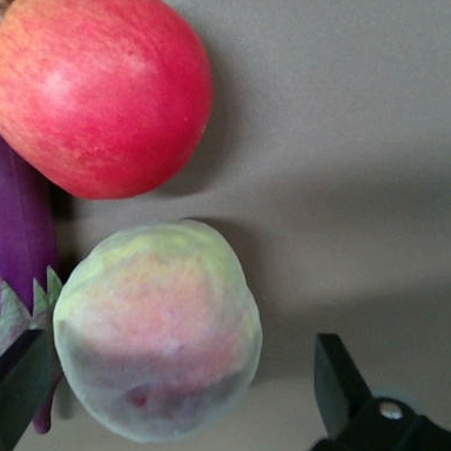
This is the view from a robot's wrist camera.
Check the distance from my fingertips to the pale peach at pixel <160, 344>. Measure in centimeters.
approx. 2.5 cm

